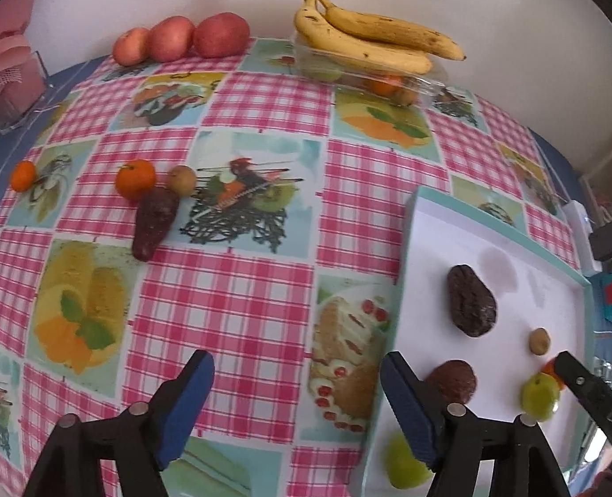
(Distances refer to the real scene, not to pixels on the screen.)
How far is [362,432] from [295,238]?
14.7 centimetres

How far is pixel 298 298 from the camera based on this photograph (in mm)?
183

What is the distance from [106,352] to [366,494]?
21.3cm

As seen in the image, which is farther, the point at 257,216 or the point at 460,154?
the point at 460,154

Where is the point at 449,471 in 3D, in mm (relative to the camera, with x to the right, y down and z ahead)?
(37, 53, 42)

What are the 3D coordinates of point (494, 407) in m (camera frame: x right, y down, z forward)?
(0.164, 0.127, 0.159)

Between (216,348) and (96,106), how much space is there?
351 mm

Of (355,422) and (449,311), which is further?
(449,311)

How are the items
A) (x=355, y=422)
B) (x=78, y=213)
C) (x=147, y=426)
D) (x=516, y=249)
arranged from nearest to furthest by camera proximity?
(x=147, y=426) → (x=355, y=422) → (x=78, y=213) → (x=516, y=249)

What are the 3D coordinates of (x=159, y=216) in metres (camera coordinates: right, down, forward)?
(-0.100, -0.024, 0.167)

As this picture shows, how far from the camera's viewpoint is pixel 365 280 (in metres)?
0.193

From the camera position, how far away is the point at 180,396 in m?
0.069

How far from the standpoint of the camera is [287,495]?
124 mm

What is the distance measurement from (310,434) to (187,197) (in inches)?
7.90

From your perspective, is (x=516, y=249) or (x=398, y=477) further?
(x=516, y=249)

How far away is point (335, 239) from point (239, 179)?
94 millimetres

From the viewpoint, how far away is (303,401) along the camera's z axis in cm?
15.5

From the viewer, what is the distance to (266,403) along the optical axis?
5.95 inches

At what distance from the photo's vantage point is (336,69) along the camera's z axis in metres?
0.255

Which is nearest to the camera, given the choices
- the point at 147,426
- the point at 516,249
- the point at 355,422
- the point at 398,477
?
the point at 147,426

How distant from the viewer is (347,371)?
16.6 cm

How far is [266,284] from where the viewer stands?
0.183 meters

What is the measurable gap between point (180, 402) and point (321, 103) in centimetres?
28.9
